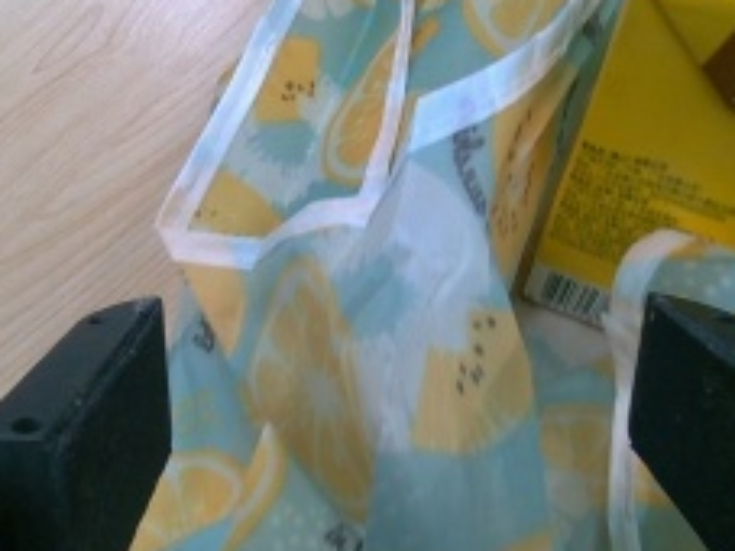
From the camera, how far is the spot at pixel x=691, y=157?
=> It's roughly 12.8 cm from the lens.
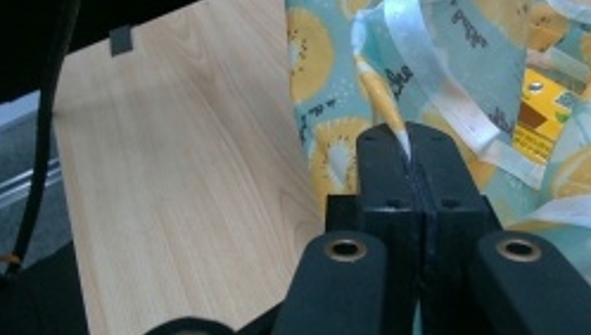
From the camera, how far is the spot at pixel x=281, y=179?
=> It's roughly 34.2 cm from the lens.
